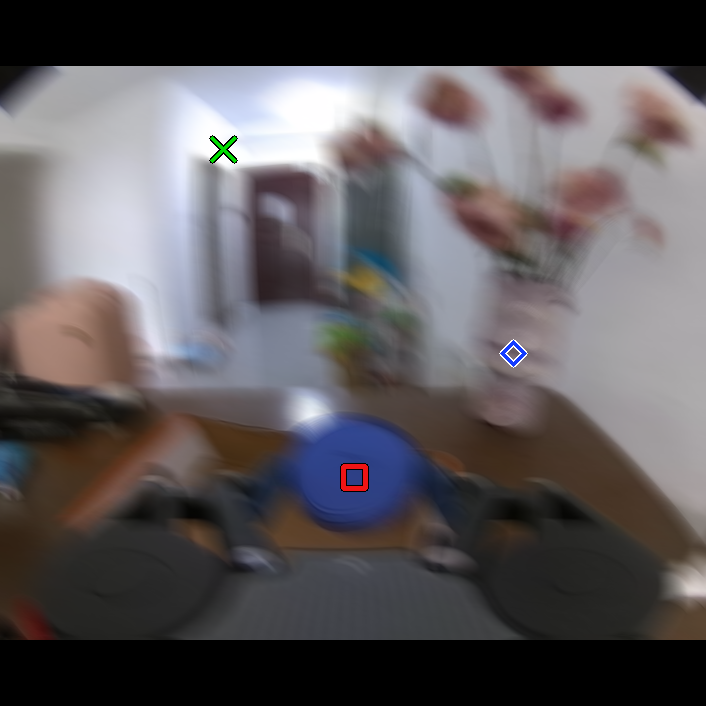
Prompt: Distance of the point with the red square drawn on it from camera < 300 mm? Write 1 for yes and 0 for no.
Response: 1

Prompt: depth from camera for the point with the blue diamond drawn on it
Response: 442 mm

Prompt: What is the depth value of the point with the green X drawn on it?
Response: 3085 mm

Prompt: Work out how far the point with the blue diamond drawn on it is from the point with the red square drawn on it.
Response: 398 mm

